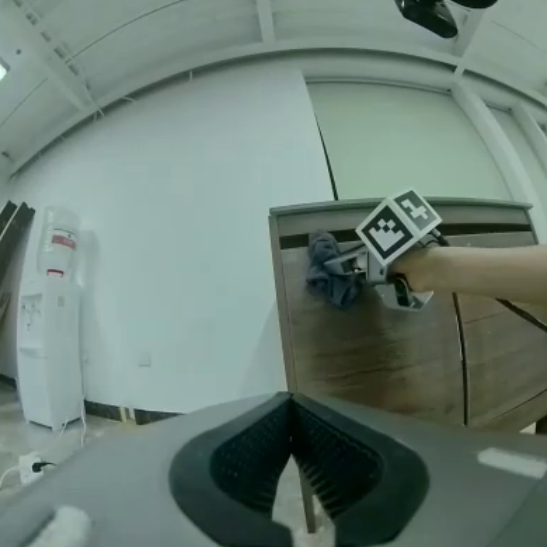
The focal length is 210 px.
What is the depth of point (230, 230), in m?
0.997
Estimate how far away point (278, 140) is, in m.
1.068
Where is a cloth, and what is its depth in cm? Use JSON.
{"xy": [341, 286], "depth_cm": 36.6}
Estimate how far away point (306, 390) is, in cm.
37.3
